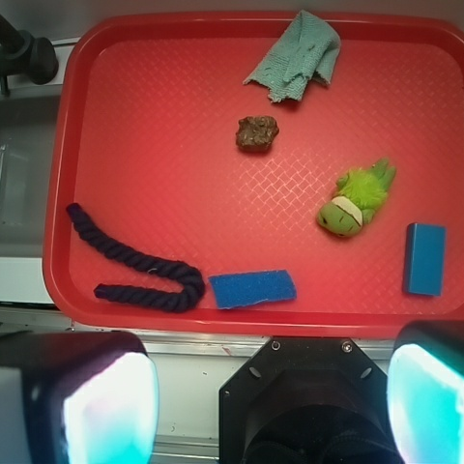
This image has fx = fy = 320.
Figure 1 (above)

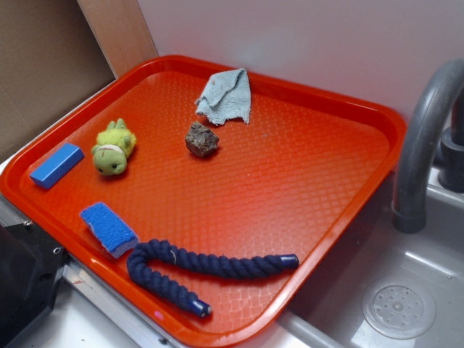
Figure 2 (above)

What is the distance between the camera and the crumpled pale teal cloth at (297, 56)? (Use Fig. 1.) 291 millimeters
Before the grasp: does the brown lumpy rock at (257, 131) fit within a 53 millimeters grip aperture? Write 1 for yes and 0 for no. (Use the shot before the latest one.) 1
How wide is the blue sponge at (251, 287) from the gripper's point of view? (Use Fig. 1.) 27 millimeters
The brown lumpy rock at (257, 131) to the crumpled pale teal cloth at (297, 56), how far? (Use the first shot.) 83 millimeters
